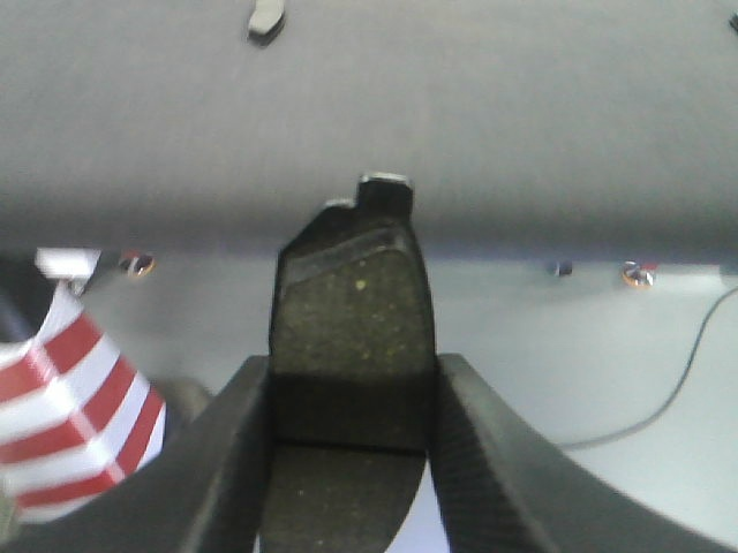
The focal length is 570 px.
I'd like the distance from the camera to the surface at (x=625, y=331). I need it in centimetres. Return JSON.
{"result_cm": 141.3}
I'd like the distance from the camera to the surface at (x=171, y=189). I need it in centimetres. Return JSON.
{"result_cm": 47.5}
I'd like the distance from the camera to the surface at (x=635, y=527). I need it in centimetres. Return JSON.
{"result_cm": 6.2}
I'd like the distance from the camera to the surface at (x=600, y=308). I need it in centimetres. Return JSON.
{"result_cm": 145.9}
